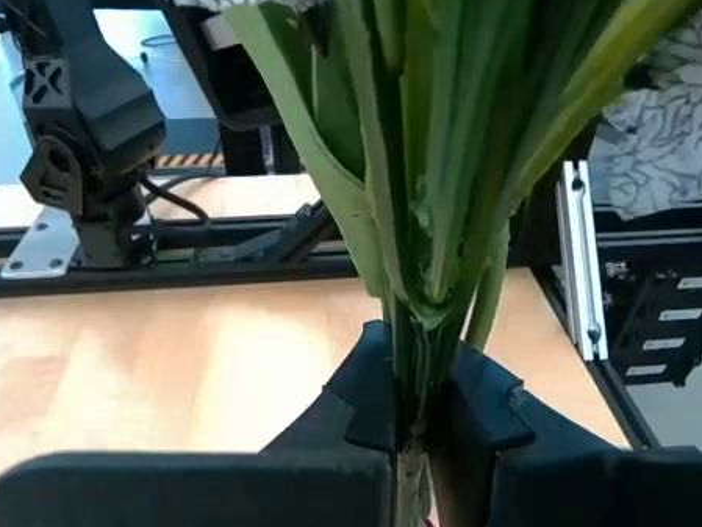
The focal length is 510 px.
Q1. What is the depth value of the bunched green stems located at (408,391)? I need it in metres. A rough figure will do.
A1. ~0.08 metres.

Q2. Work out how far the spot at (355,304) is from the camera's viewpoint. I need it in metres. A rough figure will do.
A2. ~0.42 metres.

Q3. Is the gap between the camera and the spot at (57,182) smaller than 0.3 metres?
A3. No.

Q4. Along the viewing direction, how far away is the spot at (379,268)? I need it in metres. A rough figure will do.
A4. ~0.08 metres.

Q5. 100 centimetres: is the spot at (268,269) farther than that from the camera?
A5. No.

